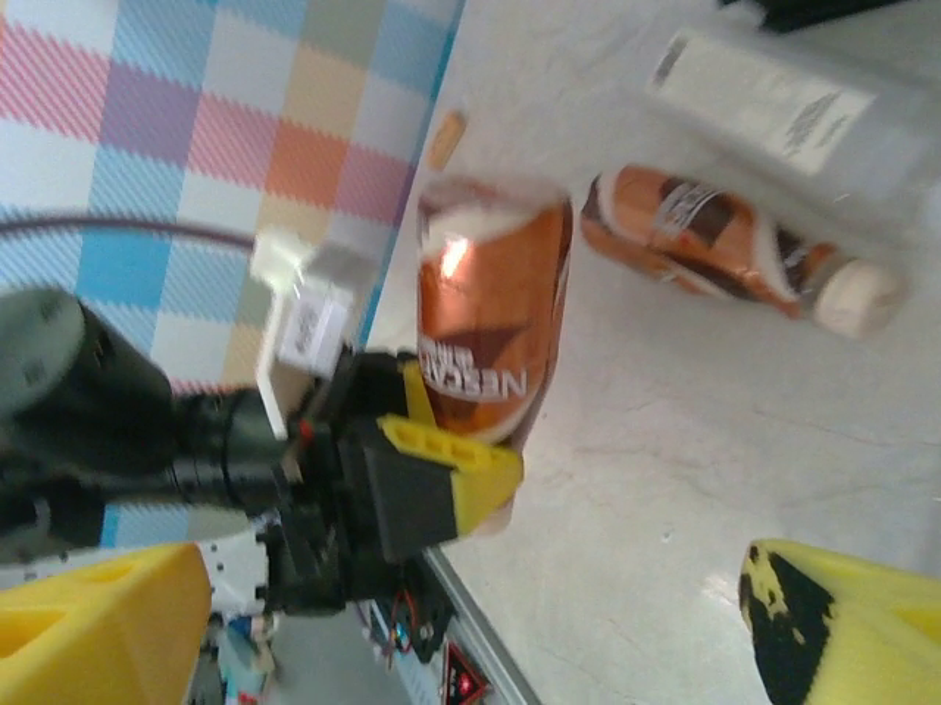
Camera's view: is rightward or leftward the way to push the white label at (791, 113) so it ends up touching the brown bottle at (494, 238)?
leftward

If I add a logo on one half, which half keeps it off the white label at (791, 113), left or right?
left

